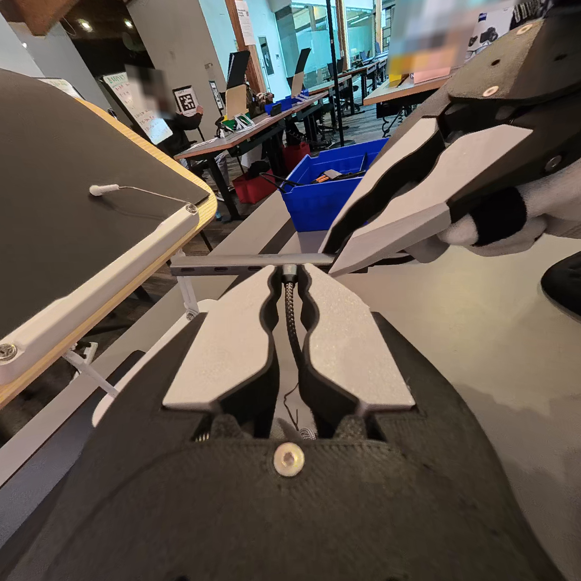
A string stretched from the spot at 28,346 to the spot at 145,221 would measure one hundred forty-eight millimetres.
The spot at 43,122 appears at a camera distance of two hundred sixty-two millimetres.
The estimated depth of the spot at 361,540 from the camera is thirty-nine millimetres.
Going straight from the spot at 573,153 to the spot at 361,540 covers one hundred forty-six millimetres.
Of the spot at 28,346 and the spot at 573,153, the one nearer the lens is the spot at 573,153.
